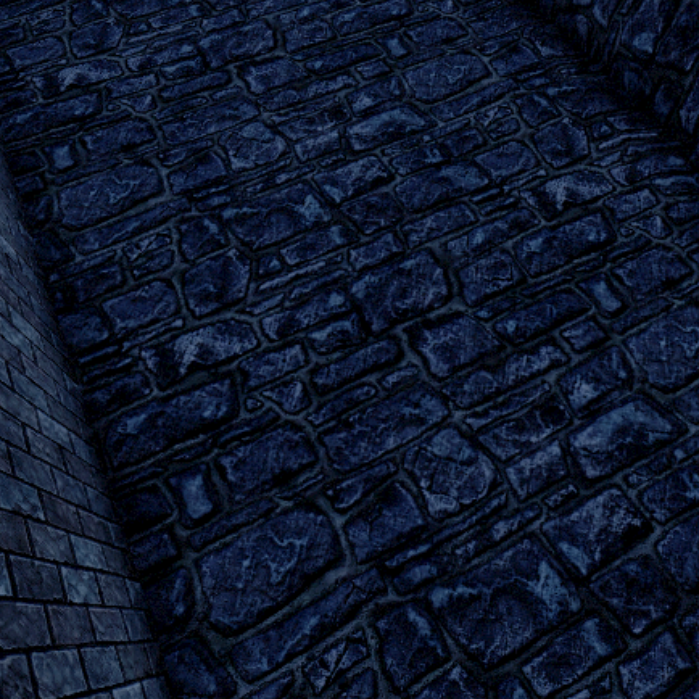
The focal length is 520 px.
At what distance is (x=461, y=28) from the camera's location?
5.88m

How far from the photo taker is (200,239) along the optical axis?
446cm

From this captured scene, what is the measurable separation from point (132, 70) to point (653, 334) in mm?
5518

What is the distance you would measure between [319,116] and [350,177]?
0.85 m

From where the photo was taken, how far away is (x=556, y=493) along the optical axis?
3.41 metres

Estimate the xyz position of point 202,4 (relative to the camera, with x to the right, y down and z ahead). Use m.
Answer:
(-1.63, -3.79, 6.07)

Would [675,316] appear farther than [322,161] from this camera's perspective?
No

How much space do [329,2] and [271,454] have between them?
5258 millimetres

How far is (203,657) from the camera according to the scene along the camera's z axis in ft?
9.58

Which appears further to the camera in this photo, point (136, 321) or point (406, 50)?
point (406, 50)

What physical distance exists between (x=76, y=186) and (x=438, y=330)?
345 cm

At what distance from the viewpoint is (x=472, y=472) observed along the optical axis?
137 inches

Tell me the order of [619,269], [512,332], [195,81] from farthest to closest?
[195,81], [619,269], [512,332]

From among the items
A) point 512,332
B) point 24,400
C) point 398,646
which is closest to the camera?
point 24,400

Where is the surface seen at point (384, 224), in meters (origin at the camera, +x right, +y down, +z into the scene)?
(0.30, -1.06, 4.54)

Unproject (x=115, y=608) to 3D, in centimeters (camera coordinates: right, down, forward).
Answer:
(-122, 135, 261)

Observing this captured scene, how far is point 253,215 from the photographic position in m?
4.59

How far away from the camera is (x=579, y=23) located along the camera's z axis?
5.62 m

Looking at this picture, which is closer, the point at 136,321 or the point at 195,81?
the point at 136,321

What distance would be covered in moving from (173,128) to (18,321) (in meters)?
2.73

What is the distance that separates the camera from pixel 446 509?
11.0 ft

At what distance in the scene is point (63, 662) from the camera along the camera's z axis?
1.93 metres

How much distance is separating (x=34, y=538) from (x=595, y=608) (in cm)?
311
